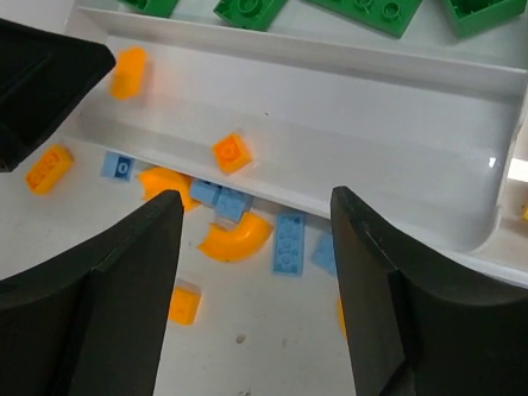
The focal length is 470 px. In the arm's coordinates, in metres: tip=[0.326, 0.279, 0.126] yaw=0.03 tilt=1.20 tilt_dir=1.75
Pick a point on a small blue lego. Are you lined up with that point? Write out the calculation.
Small blue lego: at (289, 224)
Spot straight below the gripper: (336, 229)
Error right in the image ≈ -0.025 m
Error up in the image ≈ 0.004 m
Image right, in the arm's axes = (cos(yaw), sin(yaw)) = (cos(0.03), sin(0.03)) = (1.000, 0.030)
Image up, in the arm's axes = (-sin(yaw), cos(yaw)) = (-0.030, 1.000)
Move = error right × image right + error up × image up = -0.025 × (1.000, 0.030) + 0.004 × (-0.030, 1.000) = (-0.025, 0.003) m
New position = tip + move = (0.326, 0.279) + (-0.025, 0.003) = (0.301, 0.282) m
Distance to move = √((-0.025)² + 0.003²) = 0.025 m
Lined up (within 0.02 m)? 0.025 ≥ 0.02, so no
